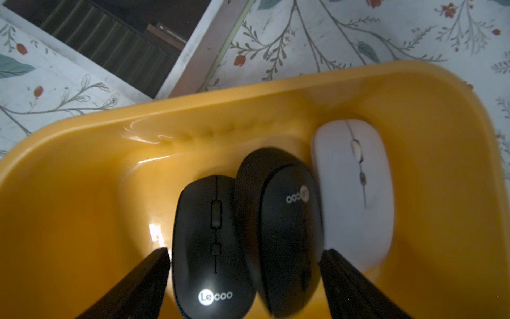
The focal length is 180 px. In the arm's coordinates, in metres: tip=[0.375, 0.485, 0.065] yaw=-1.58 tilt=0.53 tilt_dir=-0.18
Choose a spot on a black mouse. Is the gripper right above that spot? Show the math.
Black mouse: pixel (215, 291)
Spot straight below the gripper: (249, 258)
Gap right in the picture ≈ -0.019 m
Gap up in the picture ≈ -0.022 m
Picture right, in the arm's axes = (cos(yaw), sin(yaw)) = (cos(-1.58), sin(-1.58)) = (-0.009, -1.000)
Picture up, in the arm's axes = (-sin(yaw), cos(yaw)) = (1.000, -0.009)
Move = gap right · picture right + gap up · picture up = -0.019 · (-0.009, -1.000) + (-0.022) · (1.000, -0.009) = (-0.022, 0.019) m
New position = tip + move = (0.375, 0.485) + (-0.022, 0.019) = (0.353, 0.504) m
Length of the move = √((-0.022)² + 0.019²) = 0.029 m
Lined up (within 0.02 m)? 0.029 ≥ 0.02, so no
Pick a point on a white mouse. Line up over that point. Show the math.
White mouse: pixel (351, 165)
Spot straight below the gripper: (249, 258)
Gap right in the picture ≈ 0.074 m
Gap up in the picture ≈ 0.047 m
Picture right, in the arm's axes = (cos(yaw), sin(yaw)) = (cos(-1.58), sin(-1.58)) = (-0.009, -1.000)
Picture up, in the arm's axes = (-sin(yaw), cos(yaw)) = (1.000, -0.009)
Move = gap right · picture right + gap up · picture up = 0.074 · (-0.009, -1.000) + 0.047 · (1.000, -0.009) = (0.046, -0.074) m
New position = tip + move = (0.375, 0.485) + (0.046, -0.074) = (0.421, 0.411) m
Length of the move = √(0.046² + (-0.074)²) = 0.087 m
Already lined up (within 0.02 m)? 0.087 ≥ 0.02, so no
